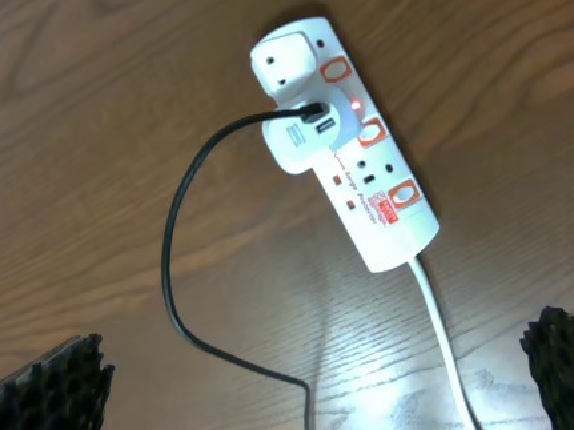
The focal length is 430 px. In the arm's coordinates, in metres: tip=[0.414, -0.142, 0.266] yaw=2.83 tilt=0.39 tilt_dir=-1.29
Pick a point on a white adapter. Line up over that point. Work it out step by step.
White adapter: at (344, 147)
Where the gripper would land: (373, 211)
Error right in the image ≈ -0.024 m
Error up in the image ≈ 0.050 m
Image right, in the arm's axes = (cos(yaw), sin(yaw)) = (cos(2.83), sin(2.83)) = (-0.952, 0.307)
Image up, in the arm's axes = (-sin(yaw), cos(yaw)) = (-0.307, -0.952)
Move = error right × image right + error up × image up = -0.024 × (-0.952, 0.307) + 0.050 × (-0.307, -0.952) = (0.007, -0.055) m
Goal = tip + move = (0.414, -0.142) + (0.007, -0.055) = (0.421, -0.197) m
Length of the move = √(0.007² + (-0.055)²) = 0.055 m
Already lined up (within 0.02 m)? 0.055 ≥ 0.02, so no
